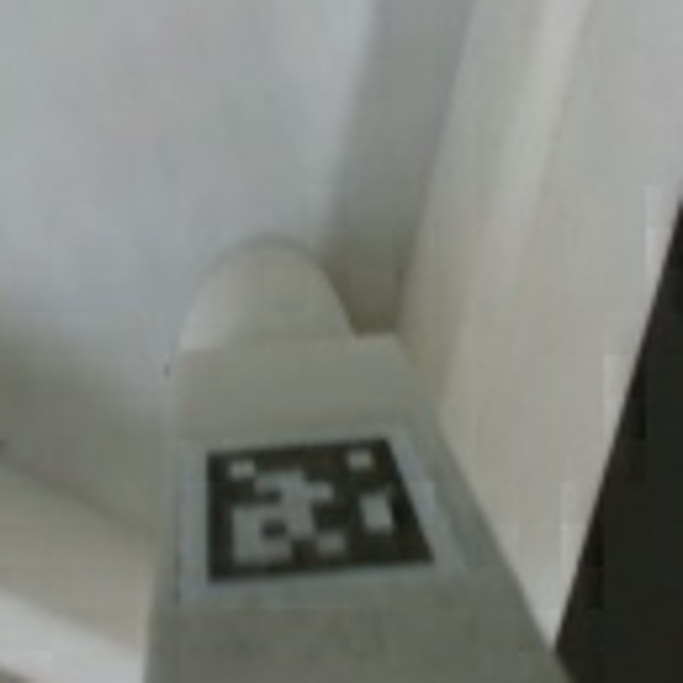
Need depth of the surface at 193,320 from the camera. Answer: Around 0.129 meters.
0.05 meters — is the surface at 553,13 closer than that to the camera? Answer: Nope.
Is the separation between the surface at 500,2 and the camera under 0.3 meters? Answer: Yep.
